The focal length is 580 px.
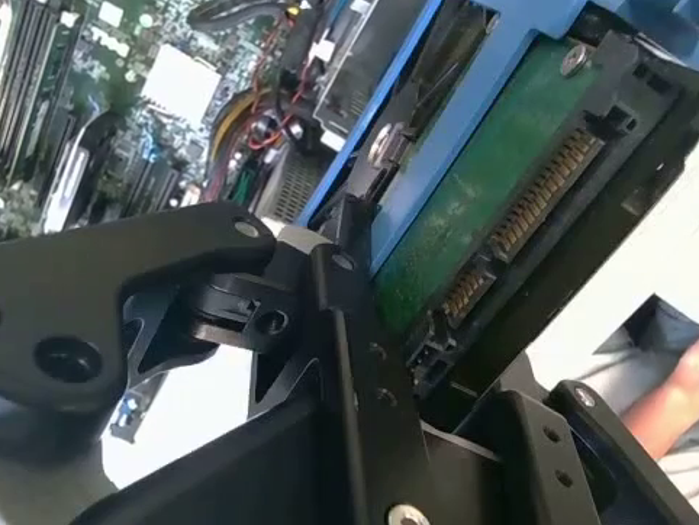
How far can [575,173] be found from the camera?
9.2 cm

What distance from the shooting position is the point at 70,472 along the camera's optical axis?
0.067m

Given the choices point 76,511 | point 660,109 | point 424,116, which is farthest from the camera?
point 424,116

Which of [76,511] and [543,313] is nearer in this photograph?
[76,511]

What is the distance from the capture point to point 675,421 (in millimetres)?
697

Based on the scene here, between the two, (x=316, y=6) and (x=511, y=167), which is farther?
(x=316, y=6)

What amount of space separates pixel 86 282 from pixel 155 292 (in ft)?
0.054

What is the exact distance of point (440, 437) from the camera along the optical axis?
93 mm

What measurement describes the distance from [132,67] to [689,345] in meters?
0.714

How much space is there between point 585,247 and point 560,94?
0.087 ft

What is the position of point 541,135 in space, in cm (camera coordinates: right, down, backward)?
(3.3, -2.2, -9.7)

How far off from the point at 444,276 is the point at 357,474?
4.9 cm

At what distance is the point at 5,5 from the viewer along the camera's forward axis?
399mm

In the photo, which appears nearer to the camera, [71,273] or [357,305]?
[71,273]

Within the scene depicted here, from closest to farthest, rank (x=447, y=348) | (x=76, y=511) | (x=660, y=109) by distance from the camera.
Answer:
(x=76, y=511)
(x=660, y=109)
(x=447, y=348)

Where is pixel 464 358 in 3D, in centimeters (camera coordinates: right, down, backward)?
(2.2, 1.8, -10.9)

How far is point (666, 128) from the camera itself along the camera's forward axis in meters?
0.084

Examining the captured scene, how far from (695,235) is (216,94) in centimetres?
42.2

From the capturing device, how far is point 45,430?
0.064 metres

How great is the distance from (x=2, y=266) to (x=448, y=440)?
0.228 feet

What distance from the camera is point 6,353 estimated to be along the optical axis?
0.064 meters

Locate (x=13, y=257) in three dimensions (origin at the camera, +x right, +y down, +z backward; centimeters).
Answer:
(-4.4, -0.1, -7.6)

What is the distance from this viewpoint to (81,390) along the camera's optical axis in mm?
65
